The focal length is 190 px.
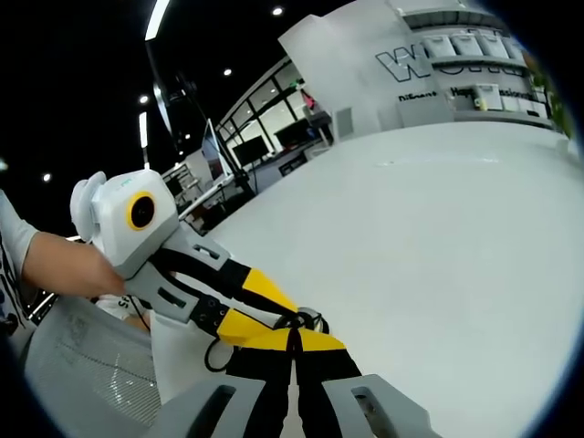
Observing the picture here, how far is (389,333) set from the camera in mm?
112

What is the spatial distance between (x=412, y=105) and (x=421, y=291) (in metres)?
1.824

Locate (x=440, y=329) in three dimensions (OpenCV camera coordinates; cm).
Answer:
(10.0, 6.7, 9.1)

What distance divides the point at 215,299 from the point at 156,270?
0.056 metres

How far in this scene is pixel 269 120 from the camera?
353.1 centimetres

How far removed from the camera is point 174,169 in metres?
3.990

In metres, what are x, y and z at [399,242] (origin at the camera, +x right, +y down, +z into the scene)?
(0.112, 0.011, 0.184)

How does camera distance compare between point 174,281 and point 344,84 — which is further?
point 344,84

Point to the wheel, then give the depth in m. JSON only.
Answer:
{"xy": [310, 319], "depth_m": 0.132}

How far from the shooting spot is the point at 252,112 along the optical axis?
358.8 cm

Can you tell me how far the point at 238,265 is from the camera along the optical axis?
0.149m

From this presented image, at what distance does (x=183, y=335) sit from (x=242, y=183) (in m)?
0.656

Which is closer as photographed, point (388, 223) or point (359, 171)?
point (388, 223)

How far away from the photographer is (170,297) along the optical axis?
0.376 feet

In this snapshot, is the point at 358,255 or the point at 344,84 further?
the point at 344,84

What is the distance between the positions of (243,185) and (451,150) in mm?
739

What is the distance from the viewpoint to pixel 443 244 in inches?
5.84

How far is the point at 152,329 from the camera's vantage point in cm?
23.9
